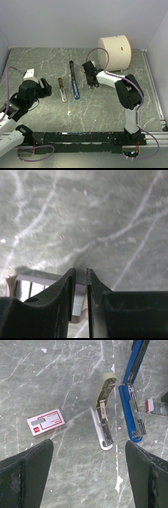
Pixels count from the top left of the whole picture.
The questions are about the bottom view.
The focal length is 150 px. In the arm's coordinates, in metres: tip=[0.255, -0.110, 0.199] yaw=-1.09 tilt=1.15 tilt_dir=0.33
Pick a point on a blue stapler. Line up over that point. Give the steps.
Blue stapler: at (131, 415)
Going straight down, the gripper lands at: (63, 452)
Error right in the image ≈ 0.162 m
Error up in the image ≈ 0.097 m
Image right, in the arm's axes = (cos(yaw), sin(yaw)) = (cos(-1.09), sin(-1.09)) = (0.462, -0.887)
Image up, in the arm's axes = (-sin(yaw), cos(yaw)) = (0.887, 0.462)
Move = error right · image right + error up · image up = 0.162 · (0.462, -0.887) + 0.097 · (0.887, 0.462) = (0.161, -0.099) m
New position = tip + move = (0.255, -0.110) + (0.161, -0.099) = (0.416, -0.209) m
Distance to move = √(0.161² + (-0.099)²) = 0.189 m
Already lined up (within 0.02 m)? 0.189 ≥ 0.02, so no
